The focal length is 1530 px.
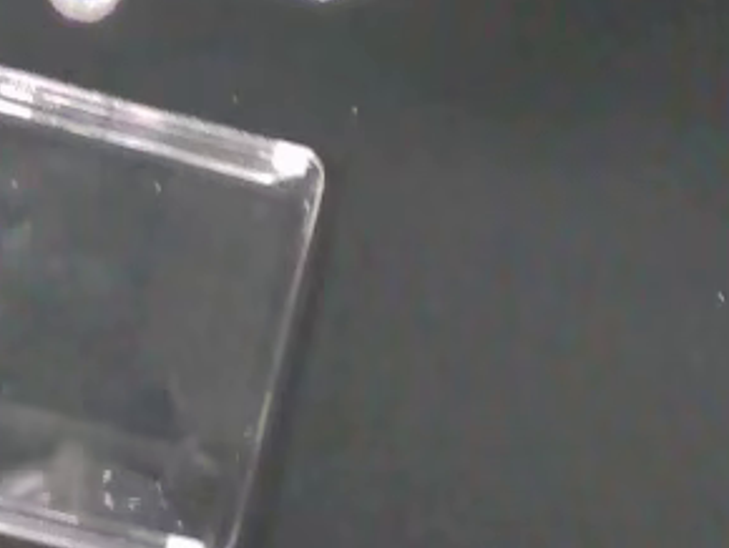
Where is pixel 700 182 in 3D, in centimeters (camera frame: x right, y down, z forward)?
(7.8, -2.1, 36.1)

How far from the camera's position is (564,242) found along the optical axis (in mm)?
346

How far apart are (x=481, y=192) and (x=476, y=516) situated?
0.253 ft

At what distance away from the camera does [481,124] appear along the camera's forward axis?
0.357m

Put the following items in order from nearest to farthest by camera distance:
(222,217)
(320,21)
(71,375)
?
(71,375) < (222,217) < (320,21)

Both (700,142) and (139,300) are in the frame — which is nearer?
(139,300)

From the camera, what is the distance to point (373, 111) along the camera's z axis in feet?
1.159

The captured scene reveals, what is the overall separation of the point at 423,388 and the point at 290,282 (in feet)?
0.119

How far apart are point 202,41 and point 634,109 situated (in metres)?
0.103

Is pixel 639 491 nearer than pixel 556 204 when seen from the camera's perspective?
Yes

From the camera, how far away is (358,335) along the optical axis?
32.6cm

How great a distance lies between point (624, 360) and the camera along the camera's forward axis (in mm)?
336

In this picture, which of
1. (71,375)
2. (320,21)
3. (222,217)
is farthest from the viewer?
(320,21)

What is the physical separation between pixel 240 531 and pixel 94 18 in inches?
4.89

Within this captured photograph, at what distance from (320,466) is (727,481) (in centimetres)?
8.8

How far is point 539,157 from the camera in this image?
0.356 meters

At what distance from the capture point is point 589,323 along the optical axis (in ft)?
1.110

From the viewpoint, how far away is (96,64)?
34.5 cm

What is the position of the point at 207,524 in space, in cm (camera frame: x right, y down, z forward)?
(-3.1, 5.0, 30.0)

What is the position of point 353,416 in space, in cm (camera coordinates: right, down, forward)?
(-0.2, 3.0, 31.8)

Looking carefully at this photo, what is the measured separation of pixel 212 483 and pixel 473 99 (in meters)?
0.114

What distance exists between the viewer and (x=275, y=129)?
346mm

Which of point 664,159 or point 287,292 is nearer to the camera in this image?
point 287,292
